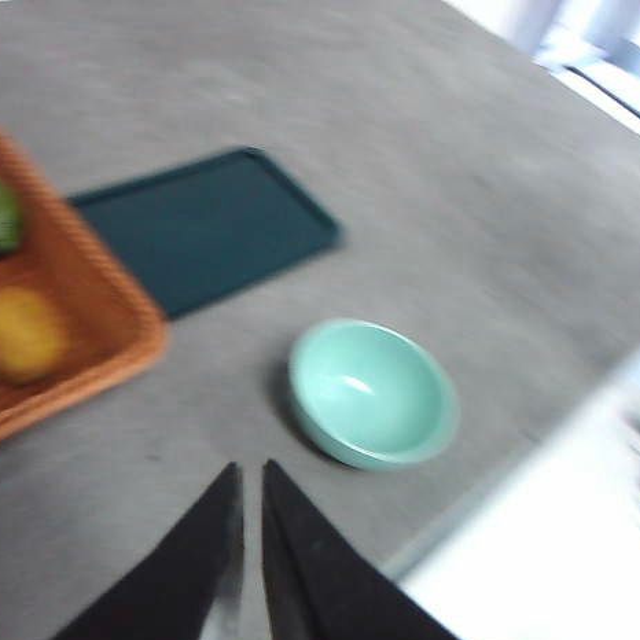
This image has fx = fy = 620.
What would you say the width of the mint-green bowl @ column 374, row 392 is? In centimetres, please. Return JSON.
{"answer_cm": 12.3}
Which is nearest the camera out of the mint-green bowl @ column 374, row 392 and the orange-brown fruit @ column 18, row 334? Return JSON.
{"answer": "orange-brown fruit"}
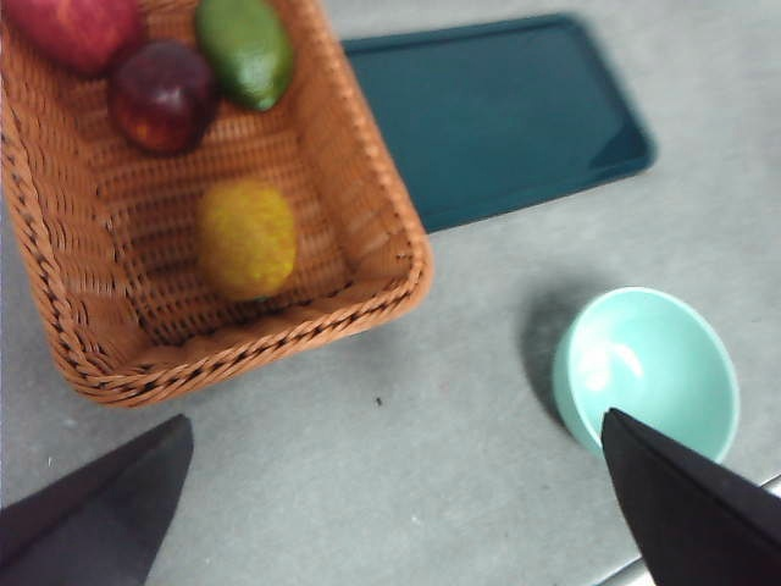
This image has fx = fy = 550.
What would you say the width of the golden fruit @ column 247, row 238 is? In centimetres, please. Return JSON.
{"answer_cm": 5.4}
